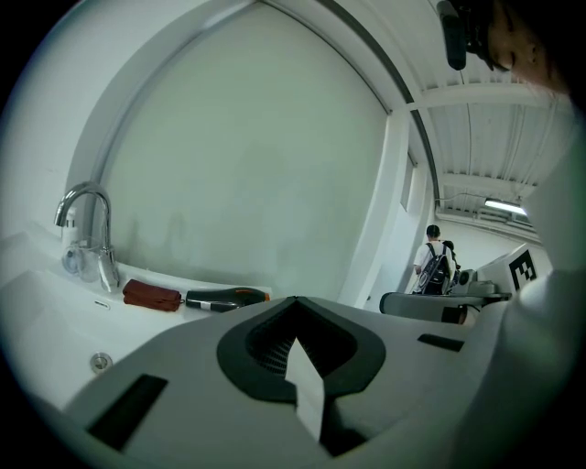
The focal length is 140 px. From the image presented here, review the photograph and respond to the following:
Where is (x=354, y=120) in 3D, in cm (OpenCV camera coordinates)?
(45.0, -82.2, 80.4)

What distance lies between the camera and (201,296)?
319mm

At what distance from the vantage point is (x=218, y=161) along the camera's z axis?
1.514 feet

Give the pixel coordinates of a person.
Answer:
[435, 261]

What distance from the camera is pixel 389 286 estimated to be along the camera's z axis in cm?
156.1

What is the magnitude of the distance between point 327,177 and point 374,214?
563 millimetres

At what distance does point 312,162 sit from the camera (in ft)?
2.254

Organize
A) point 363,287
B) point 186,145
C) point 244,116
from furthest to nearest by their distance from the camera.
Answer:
point 363,287
point 244,116
point 186,145

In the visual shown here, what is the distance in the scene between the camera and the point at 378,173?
3.497ft

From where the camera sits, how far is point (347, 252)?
100.8 centimetres

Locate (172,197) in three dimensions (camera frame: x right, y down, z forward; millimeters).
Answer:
(-437, -127, 400)

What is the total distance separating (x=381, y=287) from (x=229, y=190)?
205.8 centimetres

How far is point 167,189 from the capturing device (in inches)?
15.09

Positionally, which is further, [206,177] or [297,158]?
[297,158]

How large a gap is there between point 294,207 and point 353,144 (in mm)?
669

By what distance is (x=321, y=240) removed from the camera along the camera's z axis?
0.831m

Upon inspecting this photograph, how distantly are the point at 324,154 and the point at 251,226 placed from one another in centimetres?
56.8

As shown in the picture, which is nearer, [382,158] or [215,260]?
[215,260]
